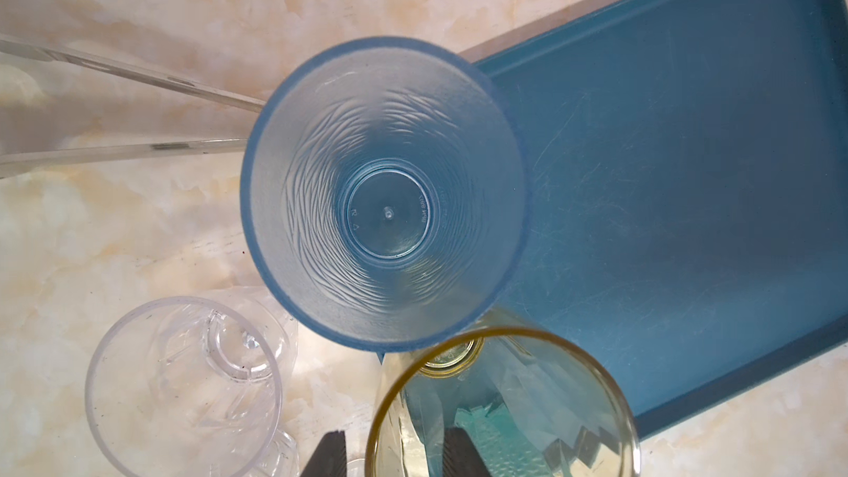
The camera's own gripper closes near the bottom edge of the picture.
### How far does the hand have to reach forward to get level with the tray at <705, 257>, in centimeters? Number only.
16.3

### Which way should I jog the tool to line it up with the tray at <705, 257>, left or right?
right

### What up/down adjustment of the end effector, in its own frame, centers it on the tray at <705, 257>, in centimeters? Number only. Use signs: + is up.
-2.9

